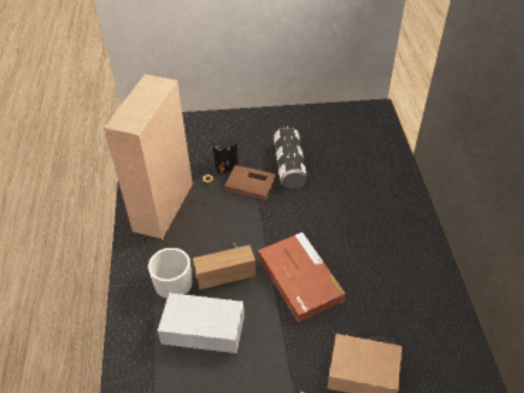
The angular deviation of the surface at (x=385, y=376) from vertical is 90 deg.
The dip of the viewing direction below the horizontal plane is 47 deg.
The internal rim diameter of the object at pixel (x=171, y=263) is 6.1cm.
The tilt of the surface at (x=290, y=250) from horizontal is 0 deg.
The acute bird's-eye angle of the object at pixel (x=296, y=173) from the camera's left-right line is 85 deg.
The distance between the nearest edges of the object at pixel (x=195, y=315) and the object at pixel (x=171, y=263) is 1.5cm.
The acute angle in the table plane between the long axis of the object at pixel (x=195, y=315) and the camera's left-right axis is 9 deg.
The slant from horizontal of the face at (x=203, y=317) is 0 deg.
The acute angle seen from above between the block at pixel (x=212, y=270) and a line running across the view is 16 deg.
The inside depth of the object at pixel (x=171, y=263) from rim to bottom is 5.2cm.
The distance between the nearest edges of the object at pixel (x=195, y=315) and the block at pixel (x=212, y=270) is 4.0cm.
